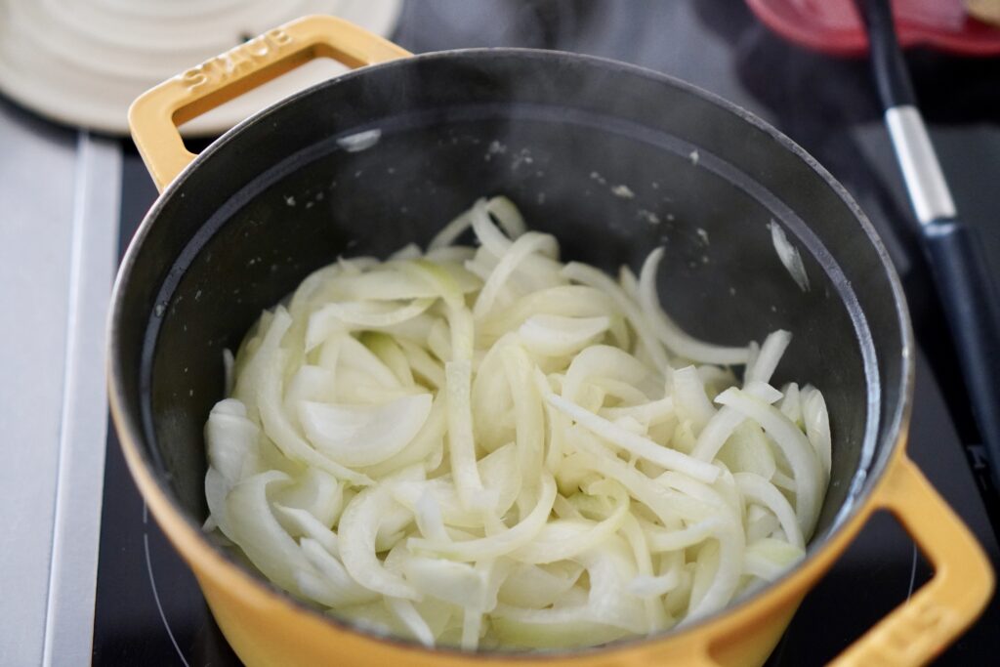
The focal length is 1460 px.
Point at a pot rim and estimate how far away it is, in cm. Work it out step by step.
Position in the image: (756, 599)
Edge pixels: (108, 389), (912, 395)
Span in pixels = sqrt((912 - 108)**2 + (395 - 389)**2) = 804 px
True span ~ 23.1 cm
Distance from the camera = focal length * true span / span in pixels = 1460 * 23.1 / 804 = 41.9 cm
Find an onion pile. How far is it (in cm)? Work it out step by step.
Position in the image: (510, 448)
Edge pixels: (210, 418), (825, 478)
Span in pixels = sqrt((825 - 210)**2 + (478 - 418)**2) = 618 px
True span ~ 21.5 cm
Distance from the camera = focal length * true span / span in pixels = 1460 * 21.5 / 618 = 50.8 cm
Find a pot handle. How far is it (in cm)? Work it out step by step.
Position in the image: (240, 80)
Edge pixels: (132, 136), (362, 28)
Span in pixels = sqrt((362 - 132)**2 + (136 - 28)**2) = 254 px
True span ~ 8.9 cm
Distance from the camera = focal length * true span / span in pixels = 1460 * 8.9 / 254 = 51.2 cm
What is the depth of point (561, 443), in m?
0.508
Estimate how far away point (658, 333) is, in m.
0.571
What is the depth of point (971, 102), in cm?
67.6
